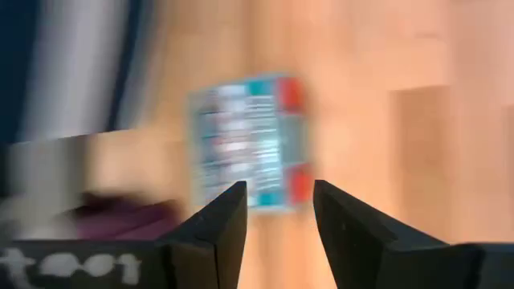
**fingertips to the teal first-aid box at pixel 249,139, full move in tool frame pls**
The gripper should go 0.021 m to the left, 0.034 m down and 0.175 m forward.

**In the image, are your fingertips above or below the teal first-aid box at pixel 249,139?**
In the image, the fingertips are below the teal first-aid box at pixel 249,139.

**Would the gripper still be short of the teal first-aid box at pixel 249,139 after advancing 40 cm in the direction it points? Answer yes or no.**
No

